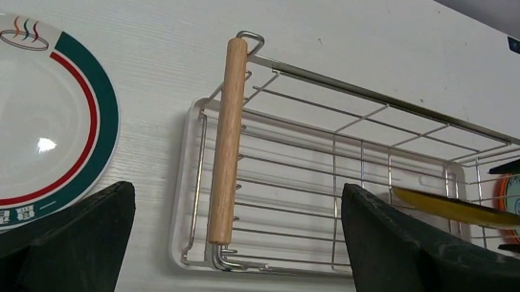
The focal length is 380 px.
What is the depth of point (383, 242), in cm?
10.1
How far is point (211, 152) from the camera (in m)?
0.413
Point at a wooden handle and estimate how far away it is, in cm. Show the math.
Location: (225, 141)
Edge pixels: (218, 244), (237, 36)
Span in the image = √((237 - 218)² + (244 - 36)²) = 209 px
Physical span ≈ 14.4 cm
Distance from the camera = focal length · physical span / span in the image = 380 · 14.4 / 209 = 26.2 cm
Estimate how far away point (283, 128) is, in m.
0.474
